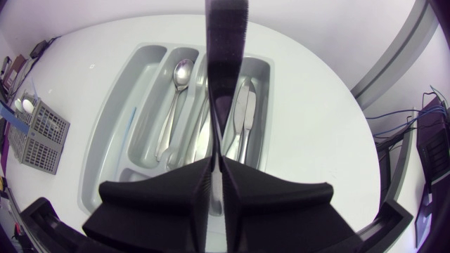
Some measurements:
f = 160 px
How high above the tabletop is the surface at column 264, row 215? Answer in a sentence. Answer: Measured up from the tabletop, the surface at column 264, row 215 is at 207 millimeters.
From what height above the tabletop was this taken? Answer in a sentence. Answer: The lens's height over the tabletop is 253 millimeters.
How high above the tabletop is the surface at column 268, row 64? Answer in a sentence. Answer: The surface at column 268, row 64 is 58 millimeters above the tabletop.
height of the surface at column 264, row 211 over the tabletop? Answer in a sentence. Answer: The surface at column 264, row 211 is 208 millimeters above the tabletop.
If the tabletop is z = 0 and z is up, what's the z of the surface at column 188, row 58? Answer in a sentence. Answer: The surface at column 188, row 58 is 34 millimeters above the tabletop.
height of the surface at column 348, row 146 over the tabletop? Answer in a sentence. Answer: Relative to the tabletop, the height of the surface at column 348, row 146 is 0 millimeters.
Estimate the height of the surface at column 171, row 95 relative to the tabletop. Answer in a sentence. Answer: The surface at column 171, row 95 is 0 millimeters above the tabletop.
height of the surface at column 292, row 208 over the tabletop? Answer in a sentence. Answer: Relative to the tabletop, the height of the surface at column 292, row 208 is 209 millimeters.
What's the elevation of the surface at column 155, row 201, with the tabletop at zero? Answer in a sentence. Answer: The surface at column 155, row 201 is 212 millimeters above the tabletop.
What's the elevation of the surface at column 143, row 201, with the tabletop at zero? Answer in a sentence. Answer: Measured up from the tabletop, the surface at column 143, row 201 is at 212 millimeters.
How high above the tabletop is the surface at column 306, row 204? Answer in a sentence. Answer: The surface at column 306, row 204 is 209 millimeters above the tabletop.
